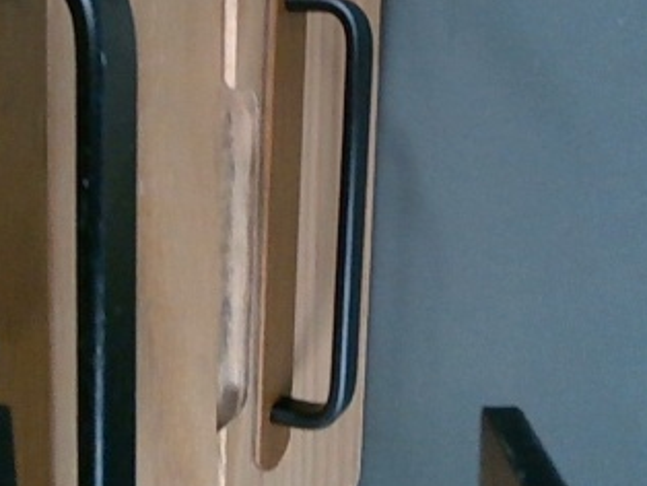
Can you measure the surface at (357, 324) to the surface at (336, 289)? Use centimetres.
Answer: 1.5
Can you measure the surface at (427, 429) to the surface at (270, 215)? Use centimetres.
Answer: 20.2
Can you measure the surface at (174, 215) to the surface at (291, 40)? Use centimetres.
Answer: 9.4
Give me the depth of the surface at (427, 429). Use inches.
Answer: 17.9
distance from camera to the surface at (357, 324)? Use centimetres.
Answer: 31.0
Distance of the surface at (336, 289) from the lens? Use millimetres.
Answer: 308
